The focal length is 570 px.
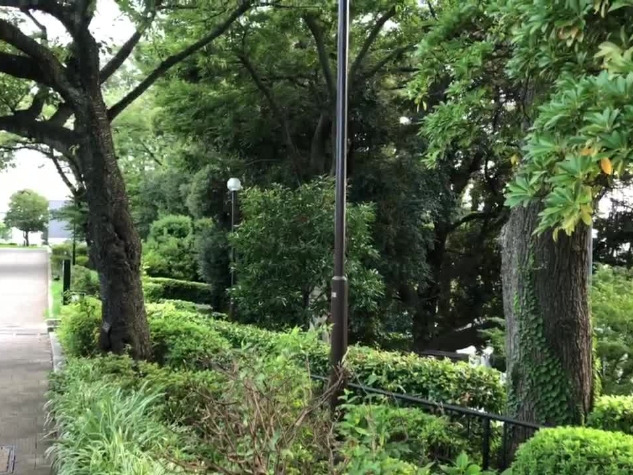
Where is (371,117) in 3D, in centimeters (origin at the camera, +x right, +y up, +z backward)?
(142, 309, -1474)

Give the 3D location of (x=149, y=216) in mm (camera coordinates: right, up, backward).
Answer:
(-7685, 953, -25746)

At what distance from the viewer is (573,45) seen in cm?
240

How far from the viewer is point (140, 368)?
627cm

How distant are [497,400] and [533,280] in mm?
2044

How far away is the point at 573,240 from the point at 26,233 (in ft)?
232

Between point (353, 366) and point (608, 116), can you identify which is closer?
point (608, 116)

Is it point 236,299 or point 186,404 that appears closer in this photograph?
point 186,404

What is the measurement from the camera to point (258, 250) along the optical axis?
1051cm

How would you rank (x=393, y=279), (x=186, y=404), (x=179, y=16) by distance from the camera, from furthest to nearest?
(x=393, y=279) > (x=179, y=16) > (x=186, y=404)

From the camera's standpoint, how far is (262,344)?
8231 mm

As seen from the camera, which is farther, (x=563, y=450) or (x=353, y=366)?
(x=353, y=366)

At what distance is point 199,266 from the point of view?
1953 cm

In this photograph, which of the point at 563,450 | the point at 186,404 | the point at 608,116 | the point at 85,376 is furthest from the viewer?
the point at 85,376

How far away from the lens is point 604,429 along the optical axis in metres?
5.42

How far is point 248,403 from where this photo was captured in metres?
2.88

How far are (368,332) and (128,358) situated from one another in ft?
22.3

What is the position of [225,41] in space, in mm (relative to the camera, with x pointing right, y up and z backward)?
(-1933, 4174, -11996)

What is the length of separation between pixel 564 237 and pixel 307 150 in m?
11.3

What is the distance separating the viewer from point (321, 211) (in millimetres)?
10420

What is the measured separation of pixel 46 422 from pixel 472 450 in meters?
4.39

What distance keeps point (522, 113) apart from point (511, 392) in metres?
3.10

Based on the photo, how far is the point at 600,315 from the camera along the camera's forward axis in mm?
8194
